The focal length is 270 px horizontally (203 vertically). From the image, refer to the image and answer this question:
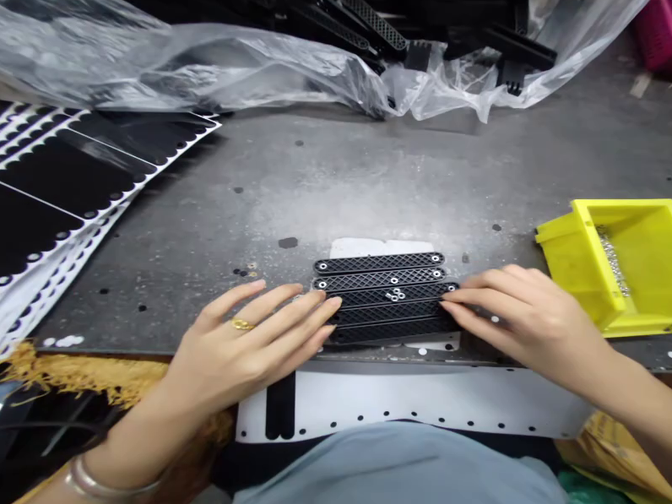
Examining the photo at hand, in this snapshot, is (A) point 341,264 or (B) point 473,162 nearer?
(A) point 341,264

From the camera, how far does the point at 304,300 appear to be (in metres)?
0.22

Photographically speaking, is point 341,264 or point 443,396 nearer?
point 341,264

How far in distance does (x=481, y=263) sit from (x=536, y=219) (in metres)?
0.12

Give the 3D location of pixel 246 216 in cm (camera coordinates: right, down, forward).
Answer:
(-10.3, -5.6, 33.1)

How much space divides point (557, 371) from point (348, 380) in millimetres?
241

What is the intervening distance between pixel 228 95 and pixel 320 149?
142mm

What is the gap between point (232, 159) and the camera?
0.35 m

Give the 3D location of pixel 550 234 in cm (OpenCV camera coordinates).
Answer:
(24.3, -2.6, 27.1)

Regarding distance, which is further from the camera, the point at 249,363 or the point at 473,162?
the point at 473,162

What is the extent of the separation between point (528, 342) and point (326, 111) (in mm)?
429

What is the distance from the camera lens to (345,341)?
25.3 cm

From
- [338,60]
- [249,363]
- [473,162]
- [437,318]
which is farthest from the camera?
[473,162]

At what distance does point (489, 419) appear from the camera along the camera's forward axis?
306mm

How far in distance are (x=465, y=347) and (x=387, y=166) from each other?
30.0 cm

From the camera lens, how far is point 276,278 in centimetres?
30.9

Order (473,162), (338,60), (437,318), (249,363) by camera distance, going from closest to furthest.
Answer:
(249,363)
(437,318)
(338,60)
(473,162)

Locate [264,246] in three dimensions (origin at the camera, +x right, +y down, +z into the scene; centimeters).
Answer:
(-7.9, -0.9, 31.9)

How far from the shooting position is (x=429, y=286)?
0.26 m

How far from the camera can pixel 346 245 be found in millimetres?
313

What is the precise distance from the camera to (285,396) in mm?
333

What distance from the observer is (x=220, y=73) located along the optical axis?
1.061ft

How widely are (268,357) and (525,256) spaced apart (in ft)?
1.01
